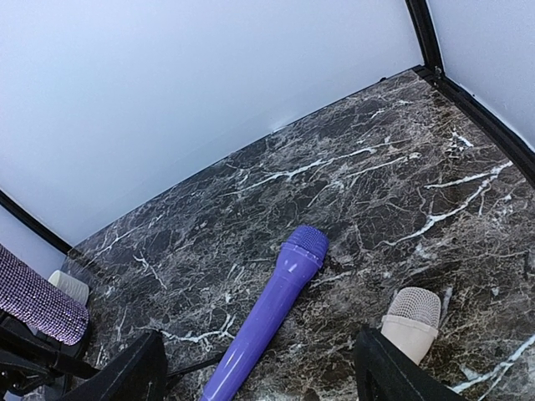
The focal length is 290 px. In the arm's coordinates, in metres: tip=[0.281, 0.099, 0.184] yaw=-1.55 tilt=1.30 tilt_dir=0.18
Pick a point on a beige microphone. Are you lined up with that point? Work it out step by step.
Beige microphone: pixel (411, 319)
Spot straight below the gripper: (364, 389)
Offset right in the picture ≈ 0.054 m
Offset up in the picture ≈ 0.038 m
Picture right, in the arm's axes = (cos(yaw), sin(yaw)) = (cos(-1.55), sin(-1.55)) = (0.021, -1.000)
Picture up, in the arm's axes = (-sin(yaw), cos(yaw)) = (1.000, 0.021)
Move = offset right × picture right + offset up × picture up = 0.054 × (0.021, -1.000) + 0.038 × (1.000, 0.021) = (0.039, -0.053) m
Goal = tip + move = (0.281, 0.099) + (0.039, -0.053) = (0.320, 0.046) m
Distance to move = √(0.039² + (-0.053)²) = 0.066 m
Lined up (within 0.02 m)? 0.066 ≥ 0.02, so no
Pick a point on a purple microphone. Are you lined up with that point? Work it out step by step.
Purple microphone: pixel (302, 255)
Spot straight below the gripper: (364, 389)
Offset right in the picture ≈ -0.030 m
Offset up in the picture ≈ 0.135 m
Picture right, in the arm's axes = (cos(yaw), sin(yaw)) = (cos(-1.55), sin(-1.55)) = (0.021, -1.000)
Picture up, in the arm's axes = (-sin(yaw), cos(yaw)) = (1.000, 0.021)
Move = offset right × picture right + offset up × picture up = -0.030 × (0.021, -1.000) + 0.135 × (1.000, 0.021) = (0.134, 0.033) m
Goal = tip + move = (0.281, 0.099) + (0.134, 0.033) = (0.415, 0.132) m
Distance to move = √(0.134² + 0.033²) = 0.138 m
Lined up (within 0.02 m)? 0.138 ≥ 0.02, so no
